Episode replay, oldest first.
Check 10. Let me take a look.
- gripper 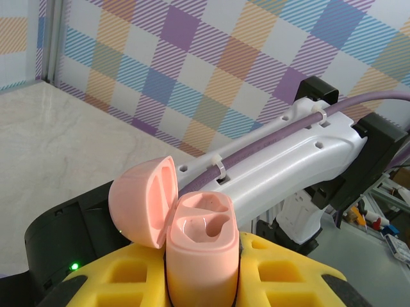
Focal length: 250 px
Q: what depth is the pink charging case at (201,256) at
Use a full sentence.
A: Seen from the camera, the pink charging case at (201,256) lies at a depth of 6.0 cm.
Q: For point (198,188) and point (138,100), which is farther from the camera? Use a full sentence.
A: Comparing point (138,100) and point (198,188), the more distant object is point (138,100).
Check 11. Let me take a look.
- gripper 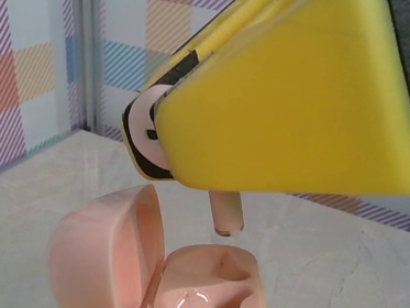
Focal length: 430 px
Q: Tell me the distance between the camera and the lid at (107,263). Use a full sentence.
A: From where the picture was taken, the lid at (107,263) is about 6.2 cm away.
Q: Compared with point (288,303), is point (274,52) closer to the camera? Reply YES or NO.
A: YES
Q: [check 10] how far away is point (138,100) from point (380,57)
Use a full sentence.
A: Taking depth into account, point (380,57) and point (138,100) are 67.3 cm apart.
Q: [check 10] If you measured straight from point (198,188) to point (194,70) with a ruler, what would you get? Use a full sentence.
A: Going straight from point (198,188) to point (194,70) covers 62.8 cm.
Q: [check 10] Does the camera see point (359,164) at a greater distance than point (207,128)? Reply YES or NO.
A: NO
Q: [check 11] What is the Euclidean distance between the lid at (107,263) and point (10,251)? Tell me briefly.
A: Straight-line distance, the lid at (107,263) to point (10,251): 52.4 cm.
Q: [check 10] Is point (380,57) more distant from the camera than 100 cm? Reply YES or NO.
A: NO
